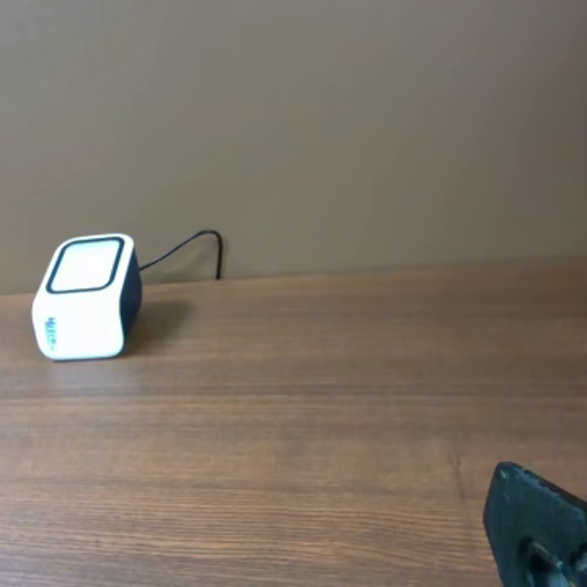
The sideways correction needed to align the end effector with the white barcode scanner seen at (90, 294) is 0.14 meters to the left.
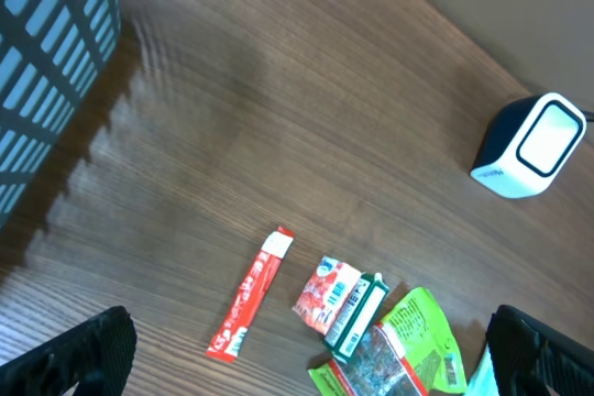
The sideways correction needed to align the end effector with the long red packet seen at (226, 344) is 0.09 meters to the left.
